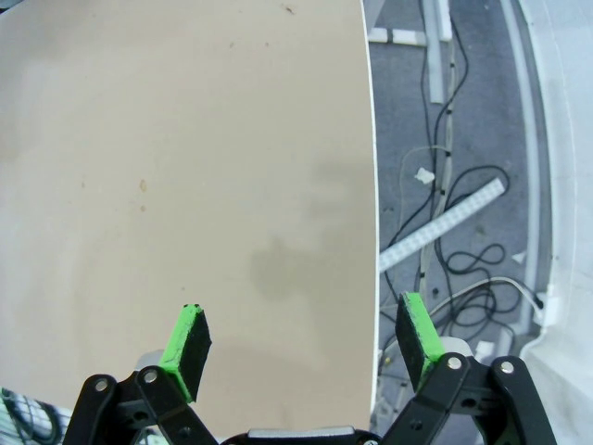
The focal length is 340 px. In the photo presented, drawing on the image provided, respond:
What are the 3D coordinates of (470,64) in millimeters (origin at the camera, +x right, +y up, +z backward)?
(673, 639, -1077)

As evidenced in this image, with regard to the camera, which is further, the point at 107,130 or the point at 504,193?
the point at 504,193

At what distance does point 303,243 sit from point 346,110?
0.129 m

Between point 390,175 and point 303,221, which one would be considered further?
point 390,175

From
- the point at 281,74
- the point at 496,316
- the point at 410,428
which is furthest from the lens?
the point at 496,316

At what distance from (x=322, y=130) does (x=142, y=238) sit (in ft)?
0.671

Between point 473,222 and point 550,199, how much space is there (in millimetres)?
403

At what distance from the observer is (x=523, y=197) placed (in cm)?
112.4

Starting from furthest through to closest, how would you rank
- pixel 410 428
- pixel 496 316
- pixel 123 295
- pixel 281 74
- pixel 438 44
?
pixel 496 316, pixel 438 44, pixel 123 295, pixel 281 74, pixel 410 428

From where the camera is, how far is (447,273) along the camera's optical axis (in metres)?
1.168

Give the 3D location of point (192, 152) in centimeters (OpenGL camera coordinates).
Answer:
(-9.9, 7.2, -30.1)

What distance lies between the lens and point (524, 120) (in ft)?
3.573

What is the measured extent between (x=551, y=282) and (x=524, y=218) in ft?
1.024

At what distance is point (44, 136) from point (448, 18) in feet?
4.544

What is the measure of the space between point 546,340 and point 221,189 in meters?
1.506

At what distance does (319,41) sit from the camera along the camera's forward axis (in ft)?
0.944

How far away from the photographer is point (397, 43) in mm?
1083

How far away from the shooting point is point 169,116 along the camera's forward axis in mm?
298

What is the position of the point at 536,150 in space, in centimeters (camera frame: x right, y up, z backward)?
(97.1, 31.8, -109.8)

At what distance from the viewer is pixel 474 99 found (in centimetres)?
109.4

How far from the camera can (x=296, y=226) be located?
1.006ft

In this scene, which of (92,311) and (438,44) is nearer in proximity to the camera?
(92,311)

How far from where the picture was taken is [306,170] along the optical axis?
11.86 inches
